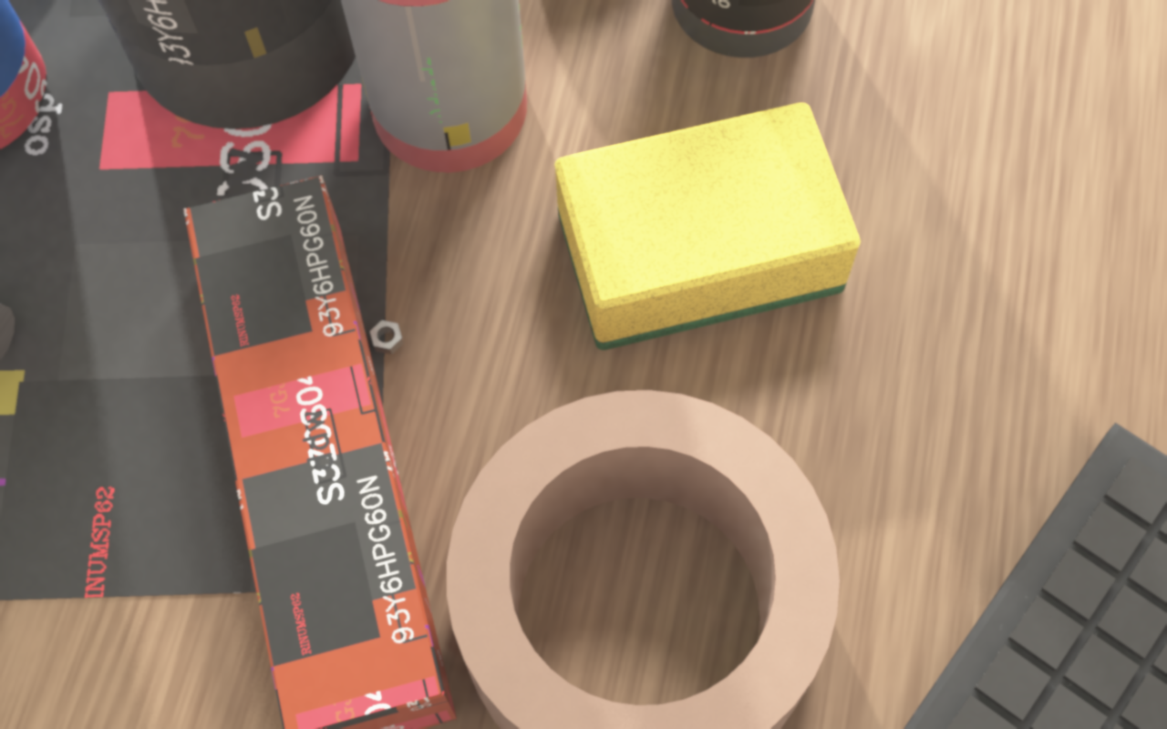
What's the depth of the sponge near (705, 225) in this frame?
A: 1.005 metres B: 0.108 metres C: 0.478 metres D: 0.227 metres
C
For this image, is the camera closer to the nut near (385, 329) or not, when compared with point (733, 673)?
A: No B: Yes
A
Work out whether the box near (314, 467) or point (60, 242) is the more distant one.
A: point (60, 242) B: the box near (314, 467)
A
depth of point (839, 454)
A: 0.245 metres B: 0.124 metres C: 0.063 metres D: 0.484 metres
D
I'd like to know the distance between the sponge near (705, 225) and point (641, 496).
A: 0.062 metres B: 0.090 metres
B
Length of the straight line joining the box near (314, 467) and the nut near (385, 329)?
A: 0.131 metres B: 0.041 metres C: 0.073 metres D: 0.023 metres
C
